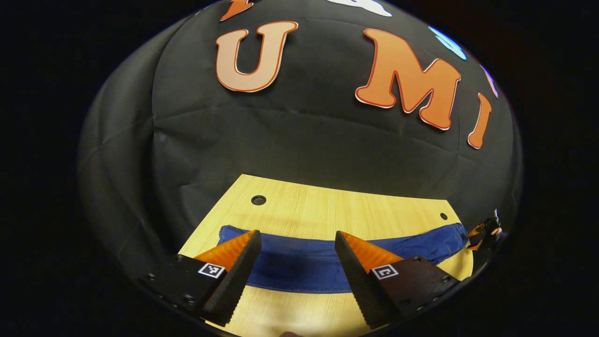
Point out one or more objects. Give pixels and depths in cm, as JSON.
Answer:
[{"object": "black cloth wall", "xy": [304, 140], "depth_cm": 47.8}, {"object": "jeans", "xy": [327, 262], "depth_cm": 32.3}]

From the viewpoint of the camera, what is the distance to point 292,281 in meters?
0.267

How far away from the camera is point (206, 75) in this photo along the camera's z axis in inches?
13.39

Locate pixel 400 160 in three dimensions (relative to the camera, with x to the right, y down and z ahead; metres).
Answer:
(0.361, -0.047, 0.448)

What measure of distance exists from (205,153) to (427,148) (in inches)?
35.27

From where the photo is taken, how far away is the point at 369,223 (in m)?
0.467

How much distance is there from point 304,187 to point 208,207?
58.6cm

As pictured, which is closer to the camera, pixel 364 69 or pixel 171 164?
pixel 364 69

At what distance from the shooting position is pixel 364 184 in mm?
577

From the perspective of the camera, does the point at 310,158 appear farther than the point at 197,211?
No

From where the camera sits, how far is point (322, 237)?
16.10 inches

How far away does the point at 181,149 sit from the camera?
0.529m

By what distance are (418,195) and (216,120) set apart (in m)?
0.983

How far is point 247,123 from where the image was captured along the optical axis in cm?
47.2

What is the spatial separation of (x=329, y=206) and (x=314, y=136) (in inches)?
11.60

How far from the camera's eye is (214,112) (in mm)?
450

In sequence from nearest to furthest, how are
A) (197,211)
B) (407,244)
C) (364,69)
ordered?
(364,69) < (407,244) < (197,211)

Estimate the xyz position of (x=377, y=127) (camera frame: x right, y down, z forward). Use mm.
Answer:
(231, -151, 384)
